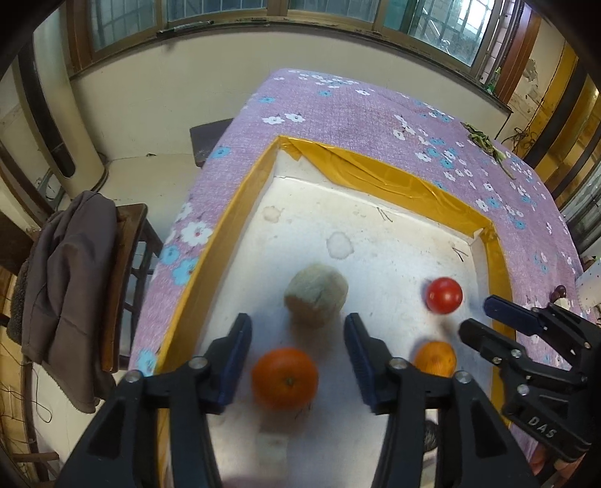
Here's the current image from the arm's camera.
Input: Between point 301,78 and the orange @ 284,377, which is at greater depth?
a. the orange @ 284,377 b. point 301,78
Output: b.
Input: The grey-green fuzzy fruit @ 315,295 closer than 0.073 metres to the lens?
a. No b. Yes
Output: a.
Input: For this image, determine the depth of the red tomato @ 443,295.
a. 0.07 metres b. 0.14 metres c. 0.10 metres
Output: b.
